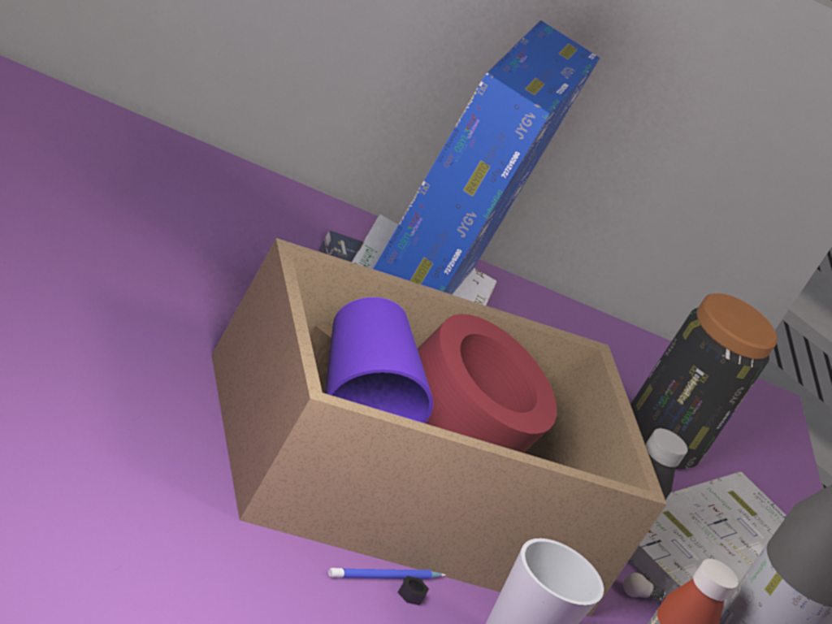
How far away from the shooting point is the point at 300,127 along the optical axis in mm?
2570

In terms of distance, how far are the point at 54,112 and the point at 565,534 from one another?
612 mm

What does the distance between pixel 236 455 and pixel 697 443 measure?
1.571 ft

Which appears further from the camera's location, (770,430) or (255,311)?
(770,430)

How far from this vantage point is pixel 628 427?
6.860ft

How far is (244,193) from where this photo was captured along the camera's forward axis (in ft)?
7.725

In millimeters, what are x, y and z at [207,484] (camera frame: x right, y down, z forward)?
(-153, 127, 1982)

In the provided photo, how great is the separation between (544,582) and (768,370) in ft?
5.267

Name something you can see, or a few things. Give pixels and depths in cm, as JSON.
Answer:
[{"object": "nut", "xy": [413, 590], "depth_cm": 198.0}, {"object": "pen", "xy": [382, 574], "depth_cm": 198.6}]

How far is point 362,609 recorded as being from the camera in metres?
1.950

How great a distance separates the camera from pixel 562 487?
6.554ft

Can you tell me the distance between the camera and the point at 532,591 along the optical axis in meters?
1.921

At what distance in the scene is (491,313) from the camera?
213.4 centimetres

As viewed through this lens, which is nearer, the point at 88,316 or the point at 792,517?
the point at 792,517

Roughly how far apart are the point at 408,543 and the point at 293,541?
8.9 cm

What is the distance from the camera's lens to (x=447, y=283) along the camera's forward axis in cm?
216.8

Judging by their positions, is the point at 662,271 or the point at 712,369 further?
the point at 662,271

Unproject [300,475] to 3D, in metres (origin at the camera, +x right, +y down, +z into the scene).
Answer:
(-0.084, 0.119, 1.950)
